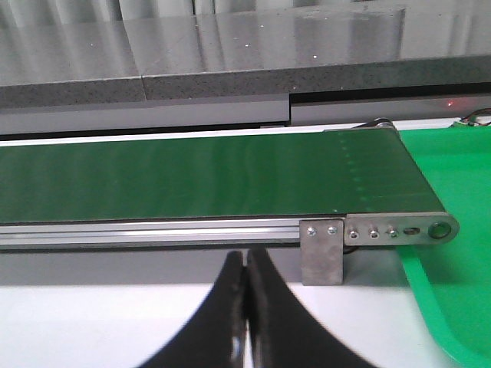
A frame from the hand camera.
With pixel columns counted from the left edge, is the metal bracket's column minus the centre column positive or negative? positive
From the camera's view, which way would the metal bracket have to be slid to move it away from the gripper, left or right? right
